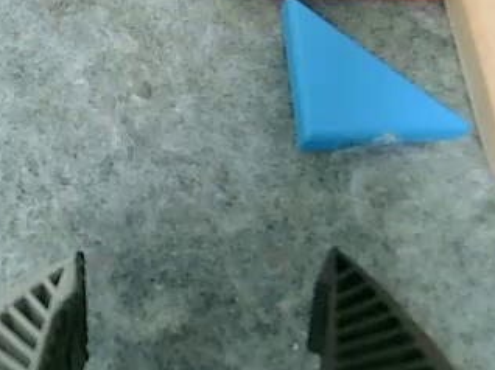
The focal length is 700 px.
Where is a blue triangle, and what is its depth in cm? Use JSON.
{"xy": [343, 97], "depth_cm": 14.6}
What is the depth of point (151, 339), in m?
0.145
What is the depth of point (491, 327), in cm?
14.4
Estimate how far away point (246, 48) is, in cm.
15.9
